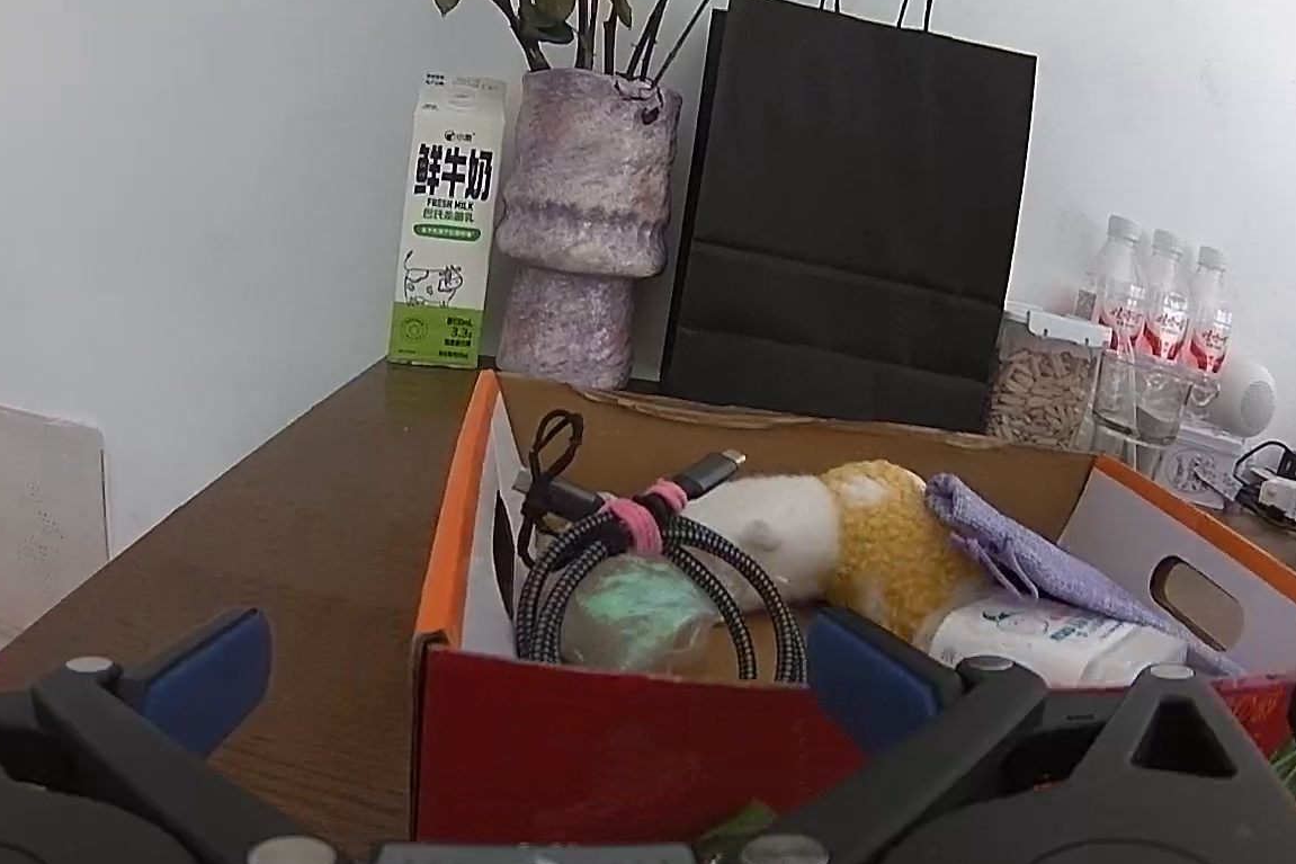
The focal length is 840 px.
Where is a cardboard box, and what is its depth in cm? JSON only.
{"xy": [525, 753], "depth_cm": 15.6}
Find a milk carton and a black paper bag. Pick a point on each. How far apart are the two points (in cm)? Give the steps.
Milk carton: pixel (449, 188), depth ≈ 63.3 cm
Black paper bag: pixel (857, 162), depth ≈ 58.3 cm
Difference across the image ≈ 30.8 cm
Depth difference = 63.3 - 58.3 = 5.0 cm
Straight-line distance = √(difference across the image² + depth difference²) = √(30.8² + 5.0²) = 31.2 cm
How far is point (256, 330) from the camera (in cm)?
78.4
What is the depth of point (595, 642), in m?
0.251
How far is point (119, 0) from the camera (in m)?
0.722
